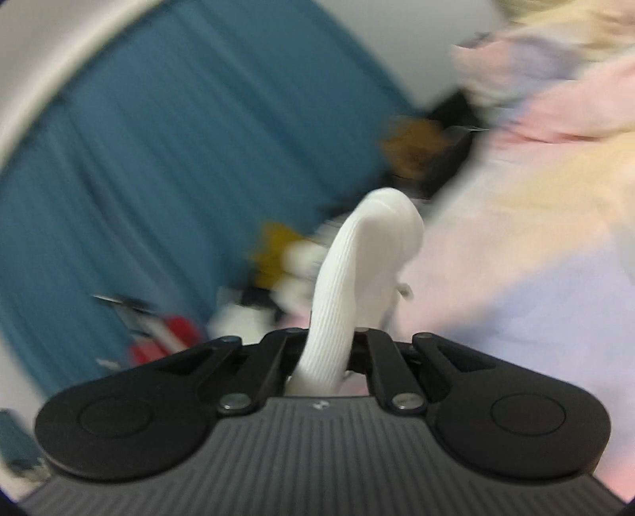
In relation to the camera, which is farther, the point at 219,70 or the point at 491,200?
the point at 219,70

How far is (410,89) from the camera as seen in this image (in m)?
1.411

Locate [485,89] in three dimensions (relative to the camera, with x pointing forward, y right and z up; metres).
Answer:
(0.624, 0.431, 0.423)

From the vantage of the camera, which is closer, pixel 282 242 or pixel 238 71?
pixel 282 242

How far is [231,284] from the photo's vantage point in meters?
1.299

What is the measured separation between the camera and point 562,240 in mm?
242

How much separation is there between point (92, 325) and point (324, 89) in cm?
178.1

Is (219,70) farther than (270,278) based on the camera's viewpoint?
Yes

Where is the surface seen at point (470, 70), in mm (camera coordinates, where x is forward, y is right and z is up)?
(631, 400, 482)

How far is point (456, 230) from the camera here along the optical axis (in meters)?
0.416

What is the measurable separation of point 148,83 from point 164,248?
0.880m

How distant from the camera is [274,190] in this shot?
1.358 m

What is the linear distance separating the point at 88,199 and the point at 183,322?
0.830 metres

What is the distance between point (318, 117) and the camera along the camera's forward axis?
1.362m

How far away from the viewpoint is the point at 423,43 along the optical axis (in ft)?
3.614

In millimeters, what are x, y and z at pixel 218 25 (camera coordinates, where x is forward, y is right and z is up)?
(1192, -579, 1198)

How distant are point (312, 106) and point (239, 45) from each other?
53.9 cm

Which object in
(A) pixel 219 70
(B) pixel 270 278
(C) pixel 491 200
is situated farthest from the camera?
(A) pixel 219 70

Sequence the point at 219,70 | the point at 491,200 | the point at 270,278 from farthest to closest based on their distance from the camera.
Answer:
the point at 219,70
the point at 270,278
the point at 491,200

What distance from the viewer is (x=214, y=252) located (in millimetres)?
1328

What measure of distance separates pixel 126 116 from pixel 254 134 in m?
0.718

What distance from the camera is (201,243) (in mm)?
1312

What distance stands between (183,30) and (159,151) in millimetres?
727
